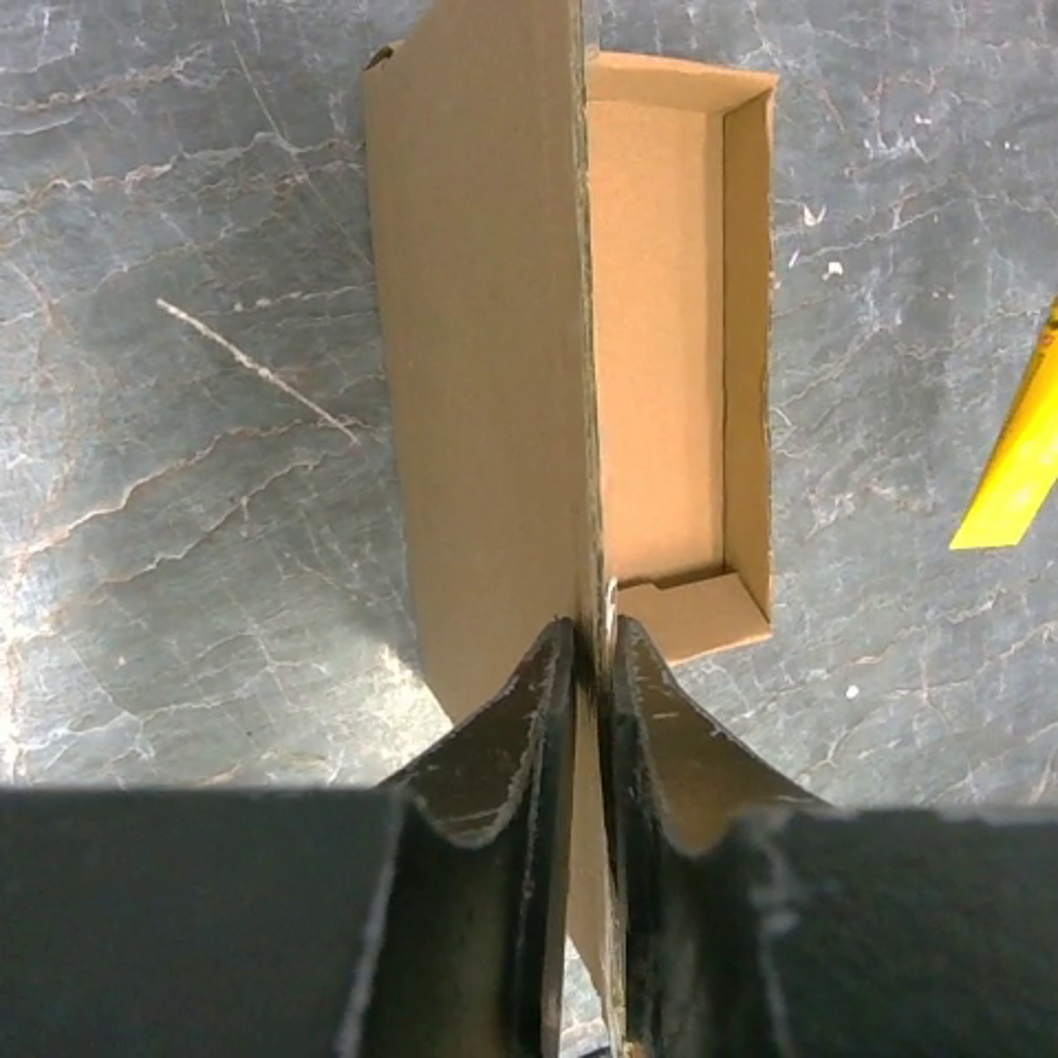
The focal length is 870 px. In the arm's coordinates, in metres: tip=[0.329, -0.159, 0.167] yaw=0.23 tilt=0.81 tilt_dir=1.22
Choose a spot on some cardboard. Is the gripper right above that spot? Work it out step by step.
Cardboard: pixel (574, 203)
Where the gripper would land: (590, 644)
Offset right in the image: about -0.004 m
Offset up in the image: about 0.071 m
Image right, in the arm's axes = (cos(yaw), sin(yaw)) = (cos(0.23), sin(0.23)) = (0.974, 0.228)
Image up, in the arm's axes = (-sin(yaw), cos(yaw)) = (-0.228, 0.974)
Move = offset right * image right + offset up * image up = -0.004 * (0.974, 0.228) + 0.071 * (-0.228, 0.974) = (-0.020, 0.068) m
Goal = tip + move = (0.329, -0.159) + (-0.020, 0.068) = (0.309, -0.091) m
Length of the move = sqrt((-0.020)^2 + 0.068^2) = 0.071 m
Lined up (within 0.02 m)? 0.071 >= 0.02, so no
